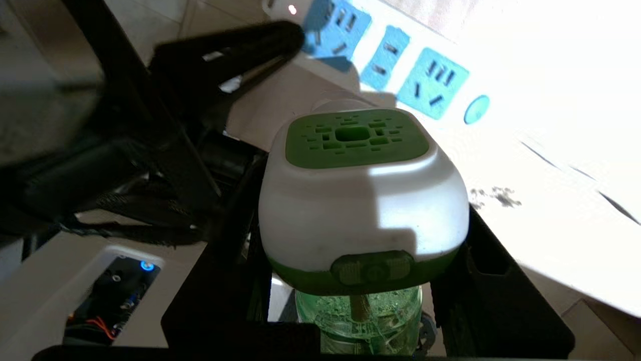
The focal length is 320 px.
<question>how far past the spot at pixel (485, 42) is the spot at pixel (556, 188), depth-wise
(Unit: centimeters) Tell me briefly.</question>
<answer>Close to 4.3 centimetres.</answer>
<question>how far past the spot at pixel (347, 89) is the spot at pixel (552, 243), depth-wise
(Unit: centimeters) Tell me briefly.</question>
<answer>Close to 5.2 centimetres.</answer>
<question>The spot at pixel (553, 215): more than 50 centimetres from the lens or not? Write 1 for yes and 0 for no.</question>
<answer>0</answer>
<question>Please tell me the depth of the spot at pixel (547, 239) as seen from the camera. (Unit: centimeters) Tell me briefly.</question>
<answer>Around 29.1 centimetres.</answer>
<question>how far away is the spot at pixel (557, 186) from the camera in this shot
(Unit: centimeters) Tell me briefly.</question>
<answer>Roughly 26.5 centimetres from the viewpoint.</answer>
